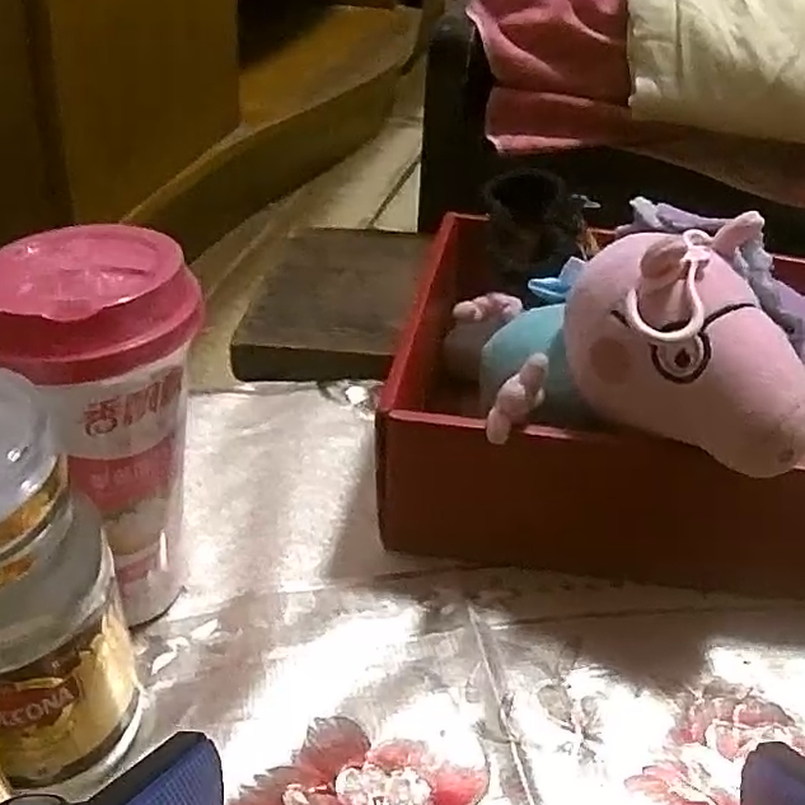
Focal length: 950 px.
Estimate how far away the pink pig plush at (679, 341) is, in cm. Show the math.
True size ≈ 7.8 cm
Edges: (647, 232), (713, 456)
Size in pixels = √((713 − 647)² + (456 − 232)²) = 234 px
Distance from the camera = focal length × true size ÷ size in pixels = 950 × 7.8 ÷ 234 = 31.7 cm
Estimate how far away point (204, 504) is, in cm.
39.1
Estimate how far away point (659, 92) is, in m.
0.511
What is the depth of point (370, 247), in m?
0.578
